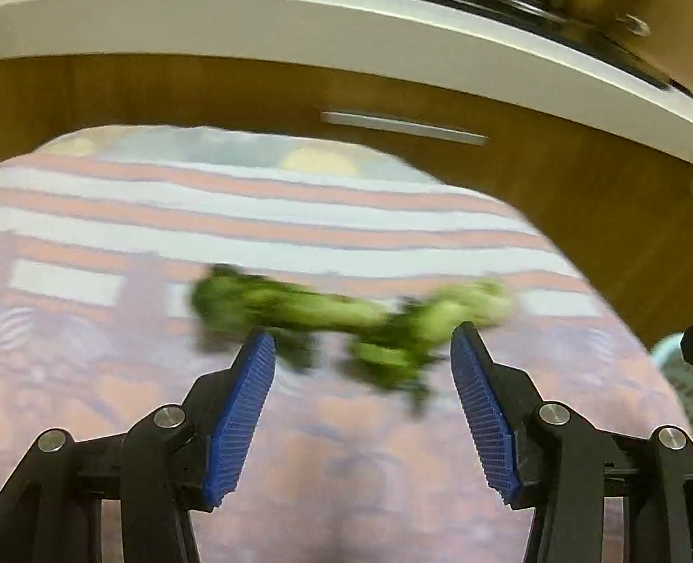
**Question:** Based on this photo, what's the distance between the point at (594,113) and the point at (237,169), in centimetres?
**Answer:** 32

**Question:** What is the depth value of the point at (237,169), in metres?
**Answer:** 0.26

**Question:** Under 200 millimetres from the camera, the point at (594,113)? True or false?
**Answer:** false

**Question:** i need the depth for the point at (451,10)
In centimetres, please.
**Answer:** 30

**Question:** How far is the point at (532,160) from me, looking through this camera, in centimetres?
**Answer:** 37

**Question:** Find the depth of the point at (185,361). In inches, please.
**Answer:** 7

